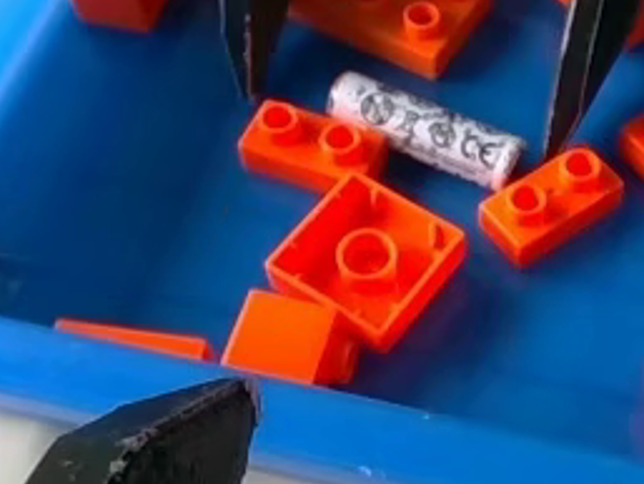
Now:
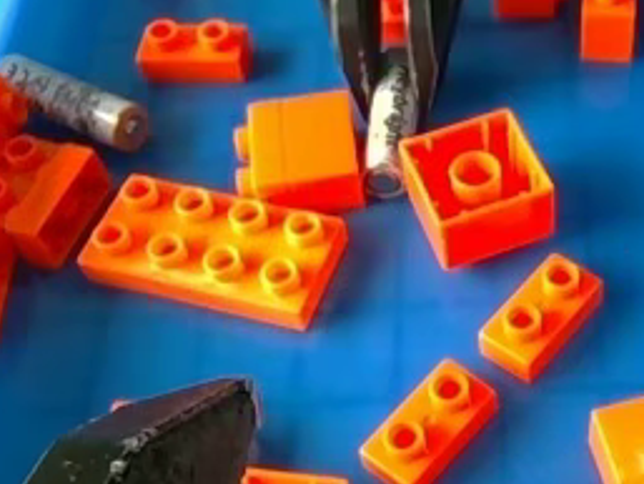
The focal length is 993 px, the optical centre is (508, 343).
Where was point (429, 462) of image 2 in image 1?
[544, 231]
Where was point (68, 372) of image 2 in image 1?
[216, 69]
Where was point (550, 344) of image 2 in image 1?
out of view
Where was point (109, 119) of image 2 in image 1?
out of view
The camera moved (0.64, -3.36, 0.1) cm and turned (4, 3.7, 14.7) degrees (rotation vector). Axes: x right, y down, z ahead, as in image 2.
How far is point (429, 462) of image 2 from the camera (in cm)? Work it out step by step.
In image 1: (544, 231)
Lens distortion: small
Without the rotation = (544, 231) rotated by (-4, -3.7, -14.7) degrees = (460, 303)
Parallax in y = 303 − 462 = -159 px
Pixels from centre = 303 − 343 = -40 px
Depth = (focal length × move down − pixels from centre × move ahead) / parallax = (993 × (-3.36) − (-40) × 0.1) / (-159) = (-3336.48 − (-4)) / (-159) = -3332.48 / (-159) = 21.0 cm
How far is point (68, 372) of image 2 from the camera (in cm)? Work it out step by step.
In image 1: (216, 69)
Lens distortion: small
Without the rotation = (216, 69) rotated by (-4, -3.7, -14.7) degrees = (98, 228)
Parallax in y = 228 − 372 = -144 px
Pixels from centre = 228 − 343 = -115 px
Depth = (focal length × move down − pixels from centre × move ahead) / parallax = (993 × (-3.36) − (-115) × 0.1) / (-144) = (-3336.48 − (-11.5)) / (-144) = -3324.98 / (-144) = 23.1 cm
